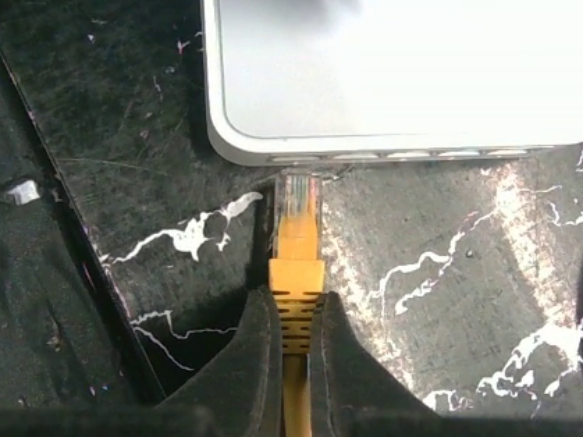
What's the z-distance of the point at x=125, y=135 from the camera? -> 157 millimeters
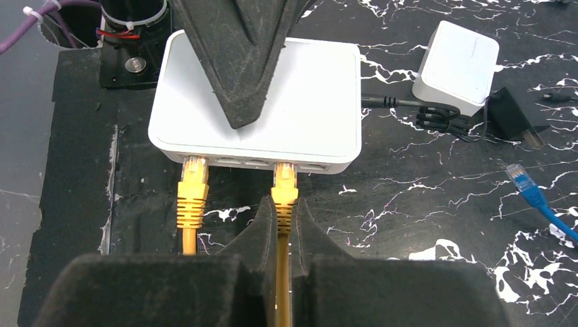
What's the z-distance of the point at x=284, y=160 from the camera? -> 143 millimeters
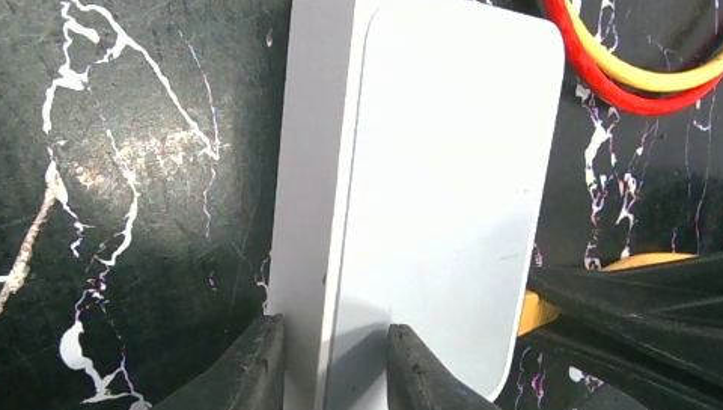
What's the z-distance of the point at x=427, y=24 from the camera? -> 134 millimeters
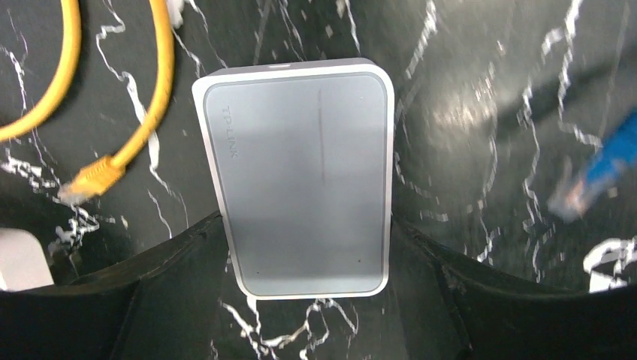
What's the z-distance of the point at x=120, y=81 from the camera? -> 151 millimeters
